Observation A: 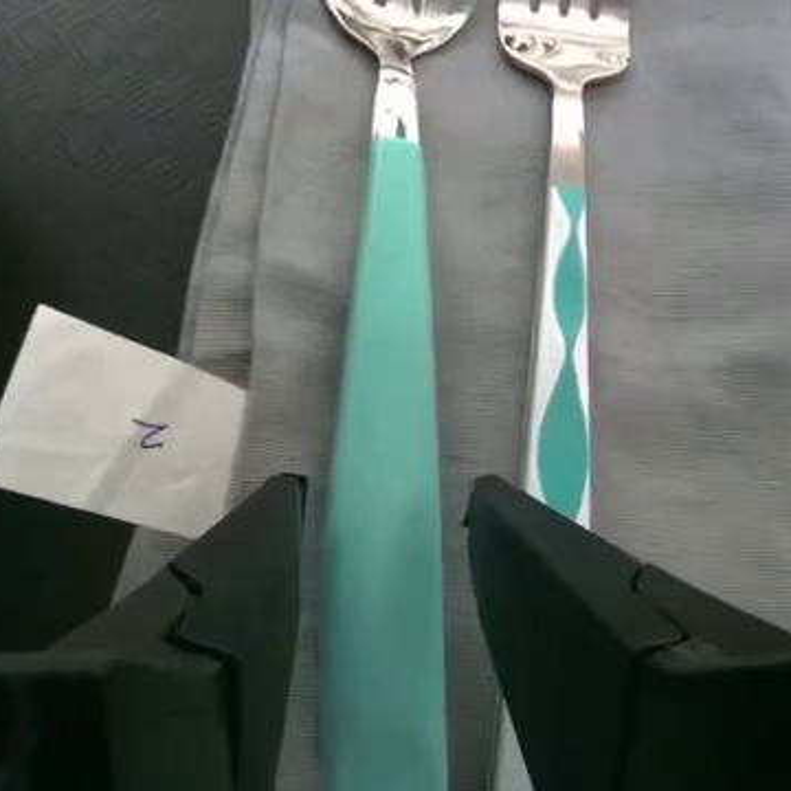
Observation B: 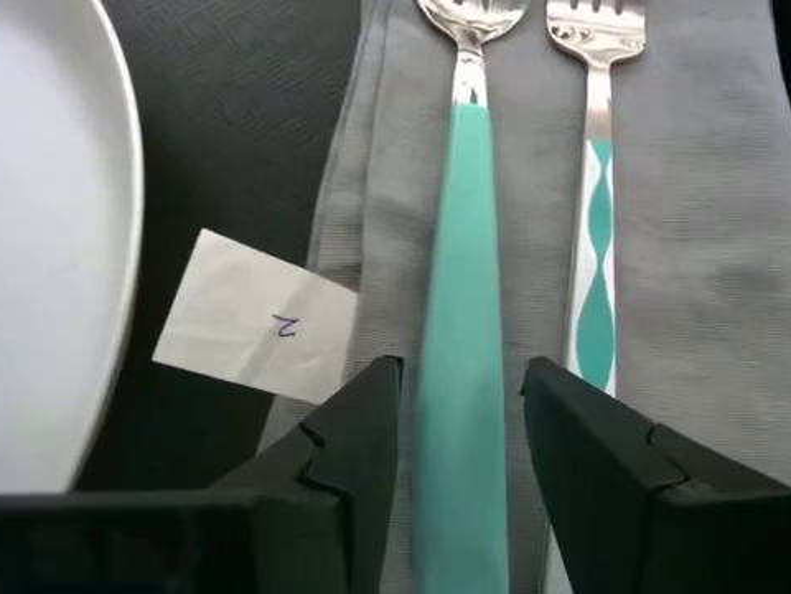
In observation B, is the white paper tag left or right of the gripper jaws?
Left
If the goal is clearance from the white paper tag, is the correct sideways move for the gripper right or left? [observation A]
Right
